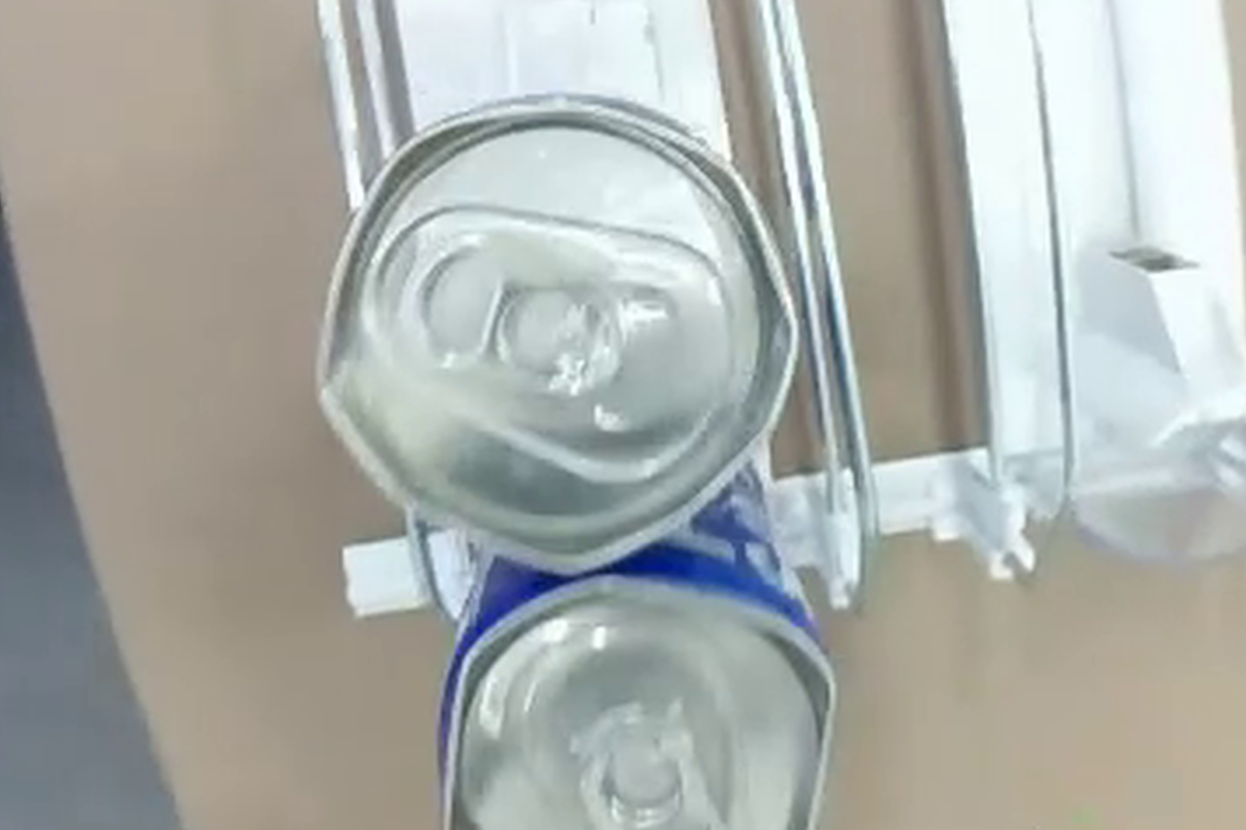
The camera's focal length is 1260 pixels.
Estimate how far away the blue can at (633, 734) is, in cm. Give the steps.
True size ≈ 5.0 cm
Edges: (445, 798), (830, 669)
Size in the image = √((830 - 445)² + (798 - 669)²) = 406 px
Distance from the camera = focal length × true size / size in the image = 1260 × 5.0 / 406 = 15.5 cm
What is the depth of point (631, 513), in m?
0.140
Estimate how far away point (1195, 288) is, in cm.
23.2
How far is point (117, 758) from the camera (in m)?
1.316
